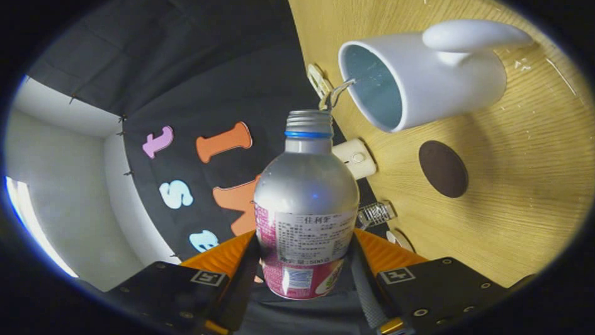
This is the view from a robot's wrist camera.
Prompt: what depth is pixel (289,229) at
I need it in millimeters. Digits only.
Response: 105

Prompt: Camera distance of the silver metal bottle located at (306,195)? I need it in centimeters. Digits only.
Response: 10.2

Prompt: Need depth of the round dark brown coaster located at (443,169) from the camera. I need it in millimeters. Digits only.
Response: 241

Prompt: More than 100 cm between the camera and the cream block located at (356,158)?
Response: No.

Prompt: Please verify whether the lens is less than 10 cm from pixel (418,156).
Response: No.

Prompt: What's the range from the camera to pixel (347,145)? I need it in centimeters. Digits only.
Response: 59.8

